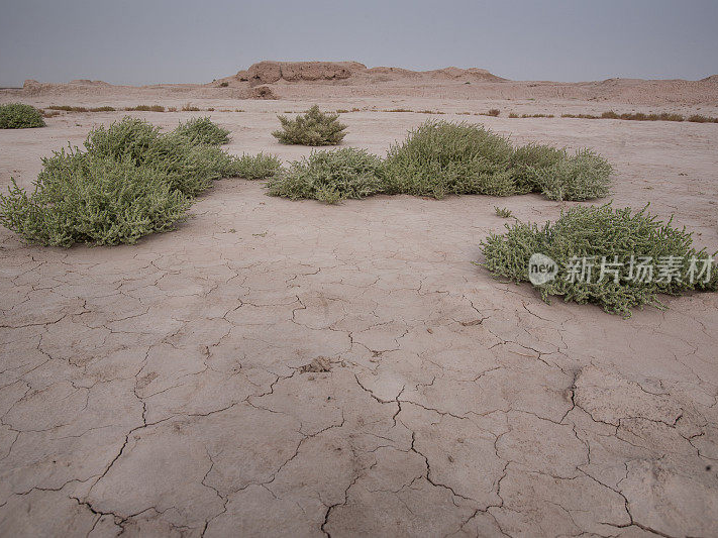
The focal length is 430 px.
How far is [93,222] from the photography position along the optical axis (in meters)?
4.10

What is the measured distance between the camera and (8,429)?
2.00m

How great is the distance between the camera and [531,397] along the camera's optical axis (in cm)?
242

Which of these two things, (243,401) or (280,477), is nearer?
(280,477)

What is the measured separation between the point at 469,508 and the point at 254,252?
316 cm

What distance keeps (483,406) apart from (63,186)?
4518 mm

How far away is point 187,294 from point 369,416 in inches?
76.8

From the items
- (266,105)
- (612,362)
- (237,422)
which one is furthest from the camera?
(266,105)

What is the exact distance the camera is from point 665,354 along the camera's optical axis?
281cm

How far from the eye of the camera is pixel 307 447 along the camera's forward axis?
200 centimetres

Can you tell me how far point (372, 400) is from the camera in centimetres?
233

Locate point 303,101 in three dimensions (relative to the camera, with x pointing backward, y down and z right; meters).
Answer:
(-29.75, -11.72, -3.91)

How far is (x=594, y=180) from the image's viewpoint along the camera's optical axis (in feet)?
22.1

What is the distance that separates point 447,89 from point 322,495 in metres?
44.3

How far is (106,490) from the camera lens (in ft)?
5.71

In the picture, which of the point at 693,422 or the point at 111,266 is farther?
the point at 111,266

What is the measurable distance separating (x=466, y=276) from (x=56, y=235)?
3857 millimetres

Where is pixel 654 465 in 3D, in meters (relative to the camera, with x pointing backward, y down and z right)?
(-1.98, 0.90, 1.34)

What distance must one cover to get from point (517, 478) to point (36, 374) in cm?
260

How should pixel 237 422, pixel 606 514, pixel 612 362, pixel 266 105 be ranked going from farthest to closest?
pixel 266 105
pixel 612 362
pixel 237 422
pixel 606 514

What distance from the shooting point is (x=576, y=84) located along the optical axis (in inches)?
1955

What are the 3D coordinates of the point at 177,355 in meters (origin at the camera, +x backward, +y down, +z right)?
(-2.63, 0.54, -1.13)

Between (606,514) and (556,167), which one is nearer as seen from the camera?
(606,514)
